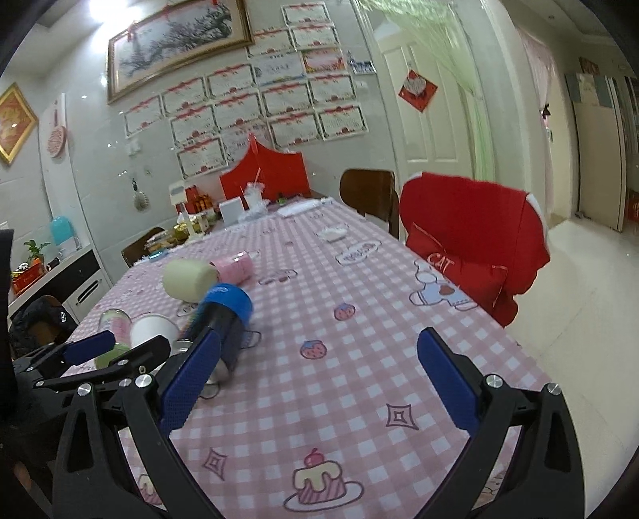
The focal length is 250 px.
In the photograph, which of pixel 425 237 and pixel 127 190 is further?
pixel 127 190

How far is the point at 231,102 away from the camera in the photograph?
108.0 cm

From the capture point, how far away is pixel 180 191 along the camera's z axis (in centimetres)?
76.3

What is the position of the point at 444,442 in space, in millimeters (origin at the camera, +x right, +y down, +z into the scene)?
(89, 128, 121)

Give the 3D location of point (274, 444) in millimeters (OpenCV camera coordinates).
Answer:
(-35, 144, 153)

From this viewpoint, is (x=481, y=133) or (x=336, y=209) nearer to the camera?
(x=336, y=209)

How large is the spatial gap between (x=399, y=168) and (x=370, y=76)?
24.26 inches

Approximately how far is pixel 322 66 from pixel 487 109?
133.8 cm

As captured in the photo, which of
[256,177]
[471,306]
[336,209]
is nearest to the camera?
[471,306]

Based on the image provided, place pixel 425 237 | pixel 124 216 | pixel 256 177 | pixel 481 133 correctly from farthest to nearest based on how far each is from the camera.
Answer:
pixel 481 133, pixel 124 216, pixel 256 177, pixel 425 237

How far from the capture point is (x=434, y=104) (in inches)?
64.63

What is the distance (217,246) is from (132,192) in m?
0.983

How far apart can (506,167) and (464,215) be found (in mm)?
1634

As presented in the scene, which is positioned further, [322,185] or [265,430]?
[322,185]

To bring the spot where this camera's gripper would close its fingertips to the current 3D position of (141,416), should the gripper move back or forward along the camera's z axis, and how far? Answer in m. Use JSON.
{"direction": "back", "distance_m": 0.082}

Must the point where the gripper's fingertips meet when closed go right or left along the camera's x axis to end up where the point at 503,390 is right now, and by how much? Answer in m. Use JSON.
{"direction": "right", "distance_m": 0.060}

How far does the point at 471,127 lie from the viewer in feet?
4.916

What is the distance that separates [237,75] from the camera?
1021mm

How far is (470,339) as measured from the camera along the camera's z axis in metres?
0.198

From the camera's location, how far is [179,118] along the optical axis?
3.420 ft

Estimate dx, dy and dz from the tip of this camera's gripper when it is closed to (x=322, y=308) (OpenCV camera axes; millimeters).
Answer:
(5, 24, 180)

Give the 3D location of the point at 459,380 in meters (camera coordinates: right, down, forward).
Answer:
(0.051, 0.043, 0.070)

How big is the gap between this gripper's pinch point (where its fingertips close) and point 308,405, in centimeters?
10.2

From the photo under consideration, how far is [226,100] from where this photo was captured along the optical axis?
1.069 m

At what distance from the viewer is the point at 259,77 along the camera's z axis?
1.054m

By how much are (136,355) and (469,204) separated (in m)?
0.574

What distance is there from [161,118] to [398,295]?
4.854ft
